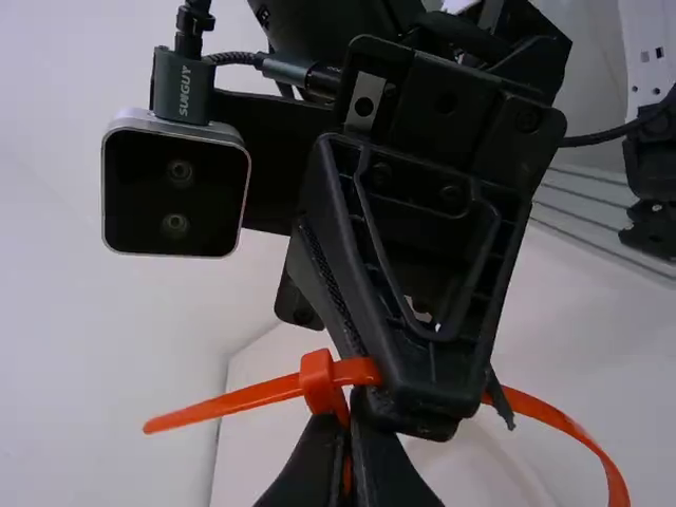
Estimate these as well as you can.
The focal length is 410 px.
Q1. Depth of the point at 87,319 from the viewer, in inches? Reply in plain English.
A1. From the viewpoint of this photo, the point at 87,319 is 26.4 in away.

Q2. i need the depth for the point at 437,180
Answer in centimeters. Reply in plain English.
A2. The distance between the lens and the point at 437,180 is 12.2 cm.

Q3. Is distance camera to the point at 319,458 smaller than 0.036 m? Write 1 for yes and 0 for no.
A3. 0

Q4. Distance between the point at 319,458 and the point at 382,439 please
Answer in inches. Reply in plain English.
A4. Measured in 3D, the distance from the point at 319,458 to the point at 382,439 is 0.4 in.

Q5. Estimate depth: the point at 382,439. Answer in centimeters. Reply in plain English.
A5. The camera is separated from the point at 382,439 by 6.8 cm.

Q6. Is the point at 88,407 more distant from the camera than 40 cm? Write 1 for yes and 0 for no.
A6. 1

